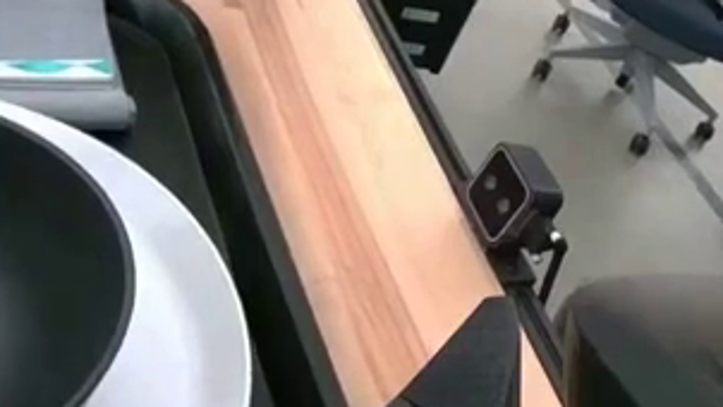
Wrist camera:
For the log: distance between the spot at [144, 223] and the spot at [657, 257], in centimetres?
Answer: 203.5 cm
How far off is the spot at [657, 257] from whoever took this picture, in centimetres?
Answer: 215.2 cm
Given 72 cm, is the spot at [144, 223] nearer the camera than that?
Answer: yes
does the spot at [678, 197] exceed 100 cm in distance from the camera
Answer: yes
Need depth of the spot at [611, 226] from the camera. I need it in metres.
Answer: 2.182 m
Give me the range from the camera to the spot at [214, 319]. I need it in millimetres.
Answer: 332 mm
